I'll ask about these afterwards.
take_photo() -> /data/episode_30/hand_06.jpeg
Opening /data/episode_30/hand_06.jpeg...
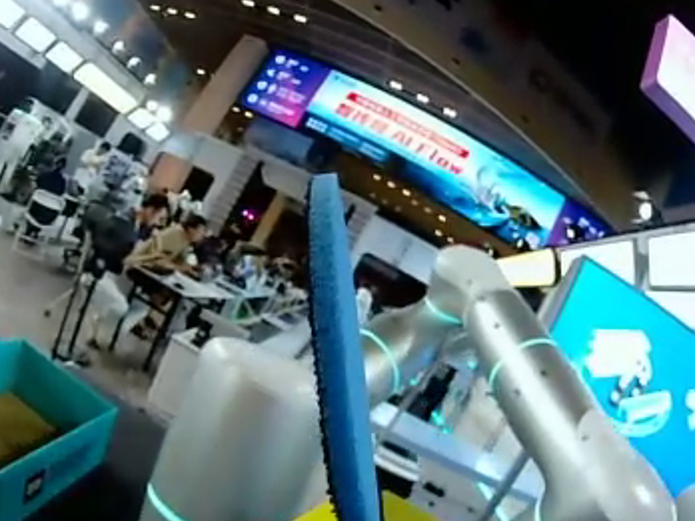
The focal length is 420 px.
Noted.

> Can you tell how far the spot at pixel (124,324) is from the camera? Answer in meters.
3.0m
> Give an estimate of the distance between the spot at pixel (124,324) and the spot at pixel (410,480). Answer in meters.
2.6m
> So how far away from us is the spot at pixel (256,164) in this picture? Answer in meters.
7.1m
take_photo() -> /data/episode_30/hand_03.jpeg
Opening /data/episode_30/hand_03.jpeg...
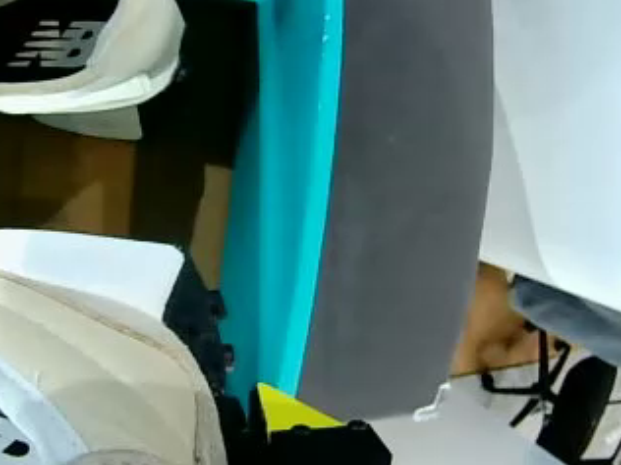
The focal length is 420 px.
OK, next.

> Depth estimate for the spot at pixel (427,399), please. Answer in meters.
0.4m
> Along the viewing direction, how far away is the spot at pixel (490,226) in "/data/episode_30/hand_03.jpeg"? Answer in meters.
1.0m
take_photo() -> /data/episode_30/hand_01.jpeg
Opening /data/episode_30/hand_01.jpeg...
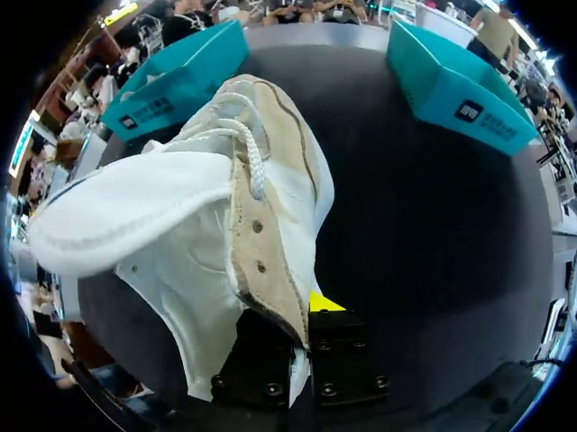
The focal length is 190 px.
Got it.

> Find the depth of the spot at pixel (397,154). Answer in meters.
0.3m
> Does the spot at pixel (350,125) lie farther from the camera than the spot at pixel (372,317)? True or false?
true
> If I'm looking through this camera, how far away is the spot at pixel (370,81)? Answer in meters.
0.3m
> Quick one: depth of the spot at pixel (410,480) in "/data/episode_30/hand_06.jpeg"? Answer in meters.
2.9m
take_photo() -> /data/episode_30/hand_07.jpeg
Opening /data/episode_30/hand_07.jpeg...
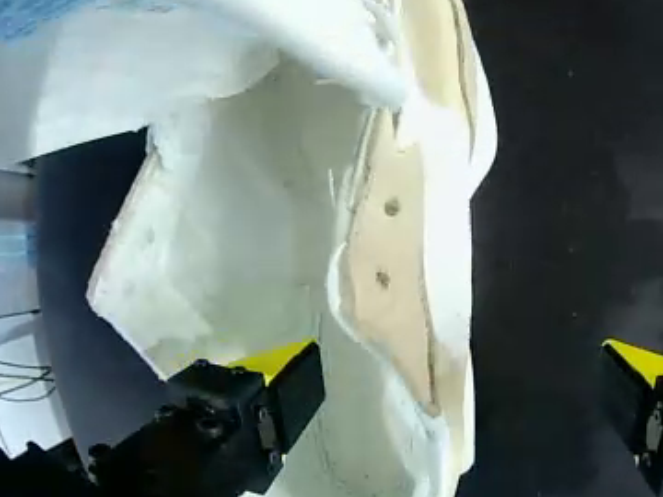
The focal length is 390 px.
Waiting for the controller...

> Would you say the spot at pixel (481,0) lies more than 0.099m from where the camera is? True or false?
true
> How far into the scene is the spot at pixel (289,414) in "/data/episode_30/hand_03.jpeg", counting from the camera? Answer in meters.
0.1m
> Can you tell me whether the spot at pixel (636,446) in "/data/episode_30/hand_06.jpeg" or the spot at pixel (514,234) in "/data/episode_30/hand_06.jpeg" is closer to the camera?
the spot at pixel (636,446) in "/data/episode_30/hand_06.jpeg"
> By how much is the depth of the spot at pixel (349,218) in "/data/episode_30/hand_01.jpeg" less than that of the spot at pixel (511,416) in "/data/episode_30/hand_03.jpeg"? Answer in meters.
1.3m
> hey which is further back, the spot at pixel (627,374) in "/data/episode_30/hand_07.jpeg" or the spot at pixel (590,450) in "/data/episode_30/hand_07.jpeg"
the spot at pixel (590,450) in "/data/episode_30/hand_07.jpeg"
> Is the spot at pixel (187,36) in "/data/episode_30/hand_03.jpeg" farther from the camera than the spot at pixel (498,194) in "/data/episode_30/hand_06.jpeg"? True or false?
false
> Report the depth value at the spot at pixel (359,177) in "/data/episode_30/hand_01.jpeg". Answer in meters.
0.3m
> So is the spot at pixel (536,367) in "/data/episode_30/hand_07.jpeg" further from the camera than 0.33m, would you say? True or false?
false
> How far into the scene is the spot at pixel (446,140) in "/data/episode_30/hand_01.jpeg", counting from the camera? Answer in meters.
0.3m
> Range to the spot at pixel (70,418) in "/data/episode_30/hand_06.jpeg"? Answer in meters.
0.7m
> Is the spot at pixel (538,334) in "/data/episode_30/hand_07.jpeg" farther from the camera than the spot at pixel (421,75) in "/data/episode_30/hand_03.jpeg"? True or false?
false
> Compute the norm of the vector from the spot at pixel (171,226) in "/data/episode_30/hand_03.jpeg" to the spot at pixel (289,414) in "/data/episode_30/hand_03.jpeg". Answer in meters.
0.2m
